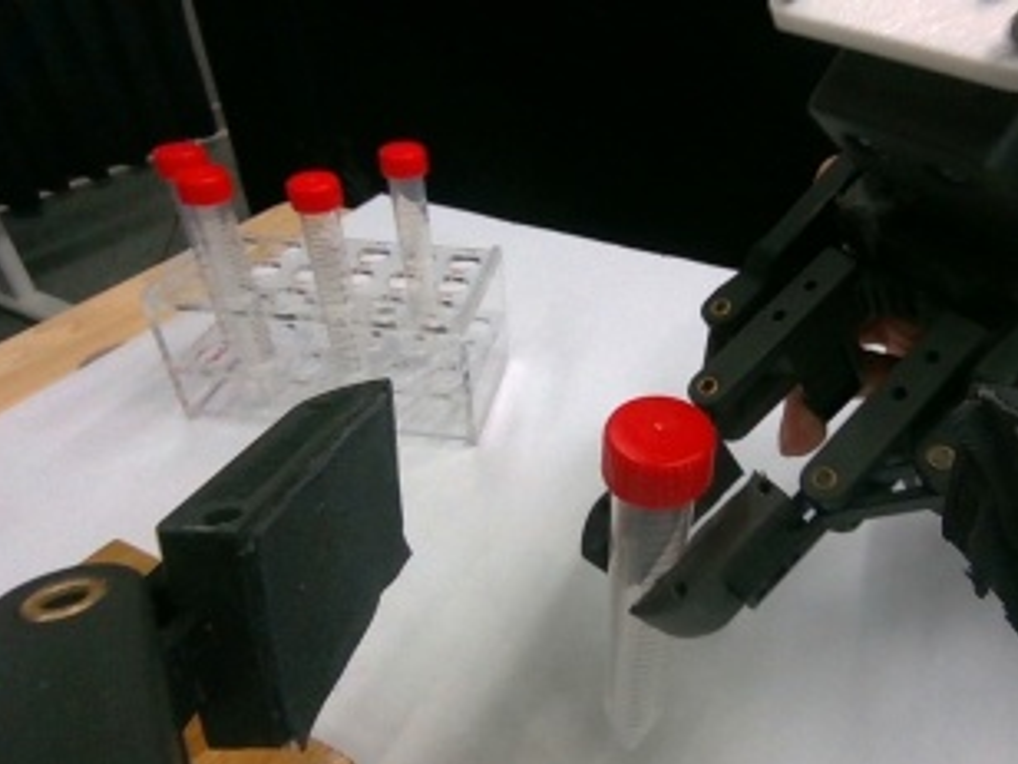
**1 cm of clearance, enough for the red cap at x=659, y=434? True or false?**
False

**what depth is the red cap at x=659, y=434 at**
The red cap at x=659, y=434 sits about 135 mm away.

